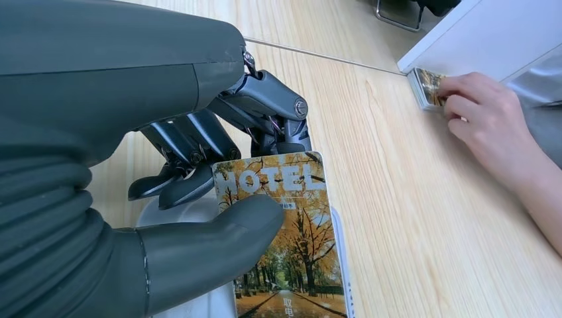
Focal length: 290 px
Please tell me the depth of the spot at (538, 173) as seen from the camera. Answer in a sentence.
=> The camera sees the spot at (538, 173) at a depth of 0.342 metres.
Let me know the depth of the spot at (527, 146). Answer in a sentence.
=> The distance between the lens and the spot at (527, 146) is 0.341 metres.
what is distance of the spot at (509, 114) to the camera
Answer in a sentence.
=> From the lens, the spot at (509, 114) is about 0.338 metres away.
The spot at (507, 160) is how far from the camera? Answer in a sentence.
=> The distance between the lens and the spot at (507, 160) is 0.347 metres.
What's the distance to the spot at (513, 160) from the camera position? Answer in a sentence.
=> The distance between the lens and the spot at (513, 160) is 0.345 metres.
